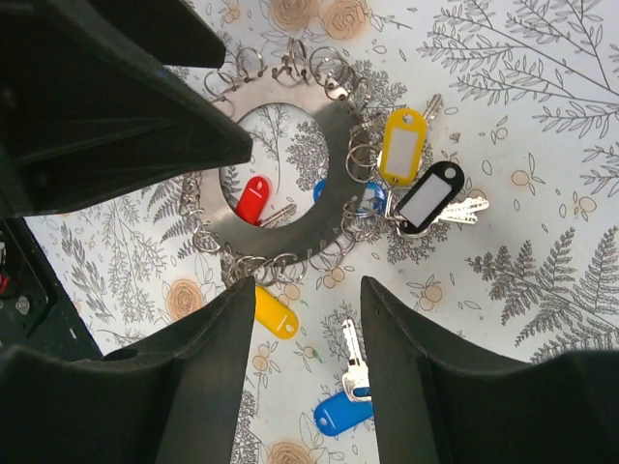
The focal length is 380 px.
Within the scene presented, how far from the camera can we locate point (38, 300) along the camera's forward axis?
1.259ft

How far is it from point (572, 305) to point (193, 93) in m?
0.206

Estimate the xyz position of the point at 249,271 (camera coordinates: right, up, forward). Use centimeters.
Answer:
(-4.4, -2.5, 27.8)

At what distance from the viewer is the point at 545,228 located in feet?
0.653

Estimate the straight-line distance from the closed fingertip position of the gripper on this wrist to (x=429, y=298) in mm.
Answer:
107

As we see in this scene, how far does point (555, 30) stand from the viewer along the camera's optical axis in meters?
0.194

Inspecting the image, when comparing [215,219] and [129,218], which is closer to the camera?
[215,219]

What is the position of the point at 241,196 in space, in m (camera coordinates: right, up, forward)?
(-0.050, 0.029, 0.280)

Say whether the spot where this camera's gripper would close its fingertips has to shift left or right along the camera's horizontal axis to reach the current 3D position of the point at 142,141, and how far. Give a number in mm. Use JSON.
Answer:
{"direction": "left", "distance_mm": 56}

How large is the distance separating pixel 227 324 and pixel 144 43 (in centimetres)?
14.6

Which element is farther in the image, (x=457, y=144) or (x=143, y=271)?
(x=143, y=271)

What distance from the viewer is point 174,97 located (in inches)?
4.72

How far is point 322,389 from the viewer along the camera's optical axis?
0.844 ft

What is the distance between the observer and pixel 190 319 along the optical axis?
9.9 centimetres

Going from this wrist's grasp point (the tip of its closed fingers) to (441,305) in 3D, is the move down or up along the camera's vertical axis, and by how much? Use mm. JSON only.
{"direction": "down", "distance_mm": 22}

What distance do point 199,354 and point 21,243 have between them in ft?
1.386

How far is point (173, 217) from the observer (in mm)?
308

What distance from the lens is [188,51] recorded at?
185 mm

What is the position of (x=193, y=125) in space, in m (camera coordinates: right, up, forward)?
(-0.040, 0.039, 0.131)

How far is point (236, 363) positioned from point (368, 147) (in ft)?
0.542

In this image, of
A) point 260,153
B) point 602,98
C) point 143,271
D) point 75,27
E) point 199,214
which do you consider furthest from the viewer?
point 143,271

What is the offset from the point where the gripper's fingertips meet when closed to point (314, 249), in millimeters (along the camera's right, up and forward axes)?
(5, 10, 106)

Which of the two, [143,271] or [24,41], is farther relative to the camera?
[143,271]

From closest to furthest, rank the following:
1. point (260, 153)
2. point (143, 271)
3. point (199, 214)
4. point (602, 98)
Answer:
point (602, 98) < point (260, 153) < point (199, 214) < point (143, 271)

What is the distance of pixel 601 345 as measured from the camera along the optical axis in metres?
0.190

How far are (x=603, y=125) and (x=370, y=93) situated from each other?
0.405 feet

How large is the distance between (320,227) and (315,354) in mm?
86
